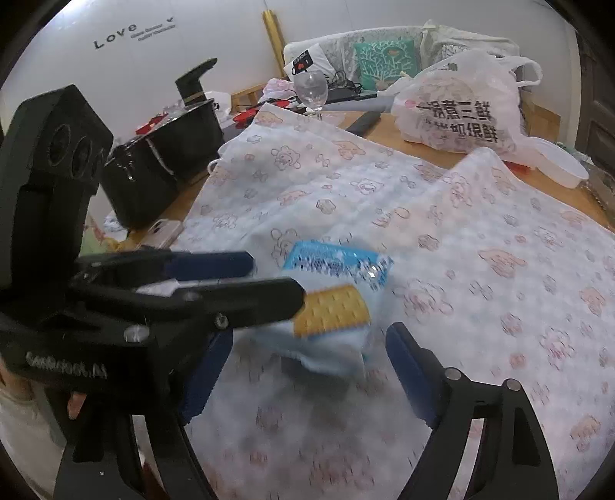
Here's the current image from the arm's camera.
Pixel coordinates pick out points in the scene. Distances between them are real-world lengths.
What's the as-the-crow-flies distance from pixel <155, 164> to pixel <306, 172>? 270 mm
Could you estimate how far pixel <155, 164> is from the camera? 329 mm
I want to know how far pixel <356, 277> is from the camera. 139 mm
